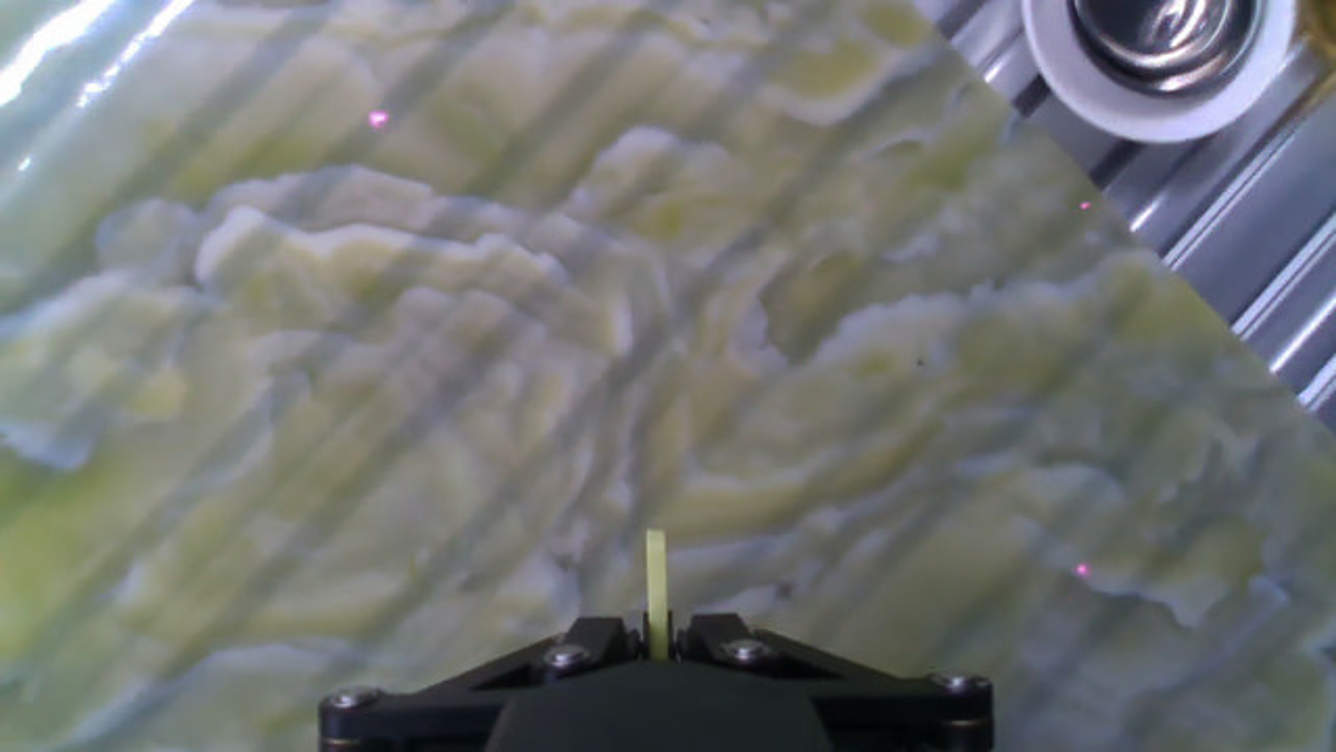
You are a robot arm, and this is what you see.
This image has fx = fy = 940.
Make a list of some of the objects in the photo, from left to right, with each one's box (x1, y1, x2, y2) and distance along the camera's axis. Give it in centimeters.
ridged metal drainboard: [916, 0, 1336, 428], 35.7 cm
white round metal dish: [1023, 0, 1296, 142], 32.6 cm

